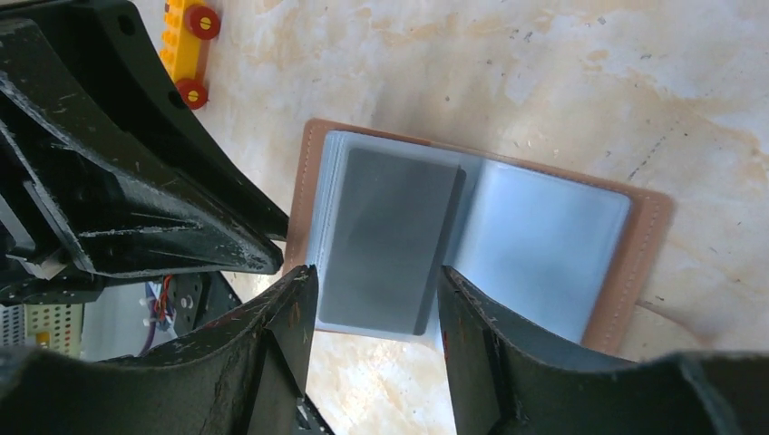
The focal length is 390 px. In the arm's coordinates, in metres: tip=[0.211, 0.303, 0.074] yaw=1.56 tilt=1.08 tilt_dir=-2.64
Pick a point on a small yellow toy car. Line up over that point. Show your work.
Small yellow toy car: at (193, 23)
Spot straight below the gripper: (458, 262)
Error right in the image ≈ -0.246 m
Error up in the image ≈ 0.193 m
Image right, in the arm's axes = (cos(yaw), sin(yaw)) = (cos(1.56), sin(1.56)) = (0.011, 1.000)
Image up, in the arm's axes = (-sin(yaw), cos(yaw)) = (-1.000, 0.011)
Move = error right * image right + error up * image up = -0.246 * (0.011, 1.000) + 0.193 * (-1.000, 0.011) = (-0.196, -0.244) m
Target = tip + move = (0.211, 0.303) + (-0.196, -0.244) = (0.015, 0.059) m
Length of the move = sqrt((-0.196)^2 + (-0.244)^2) = 0.313 m
Lined up before the move (within 0.02 m)? 0.313 >= 0.02, so no
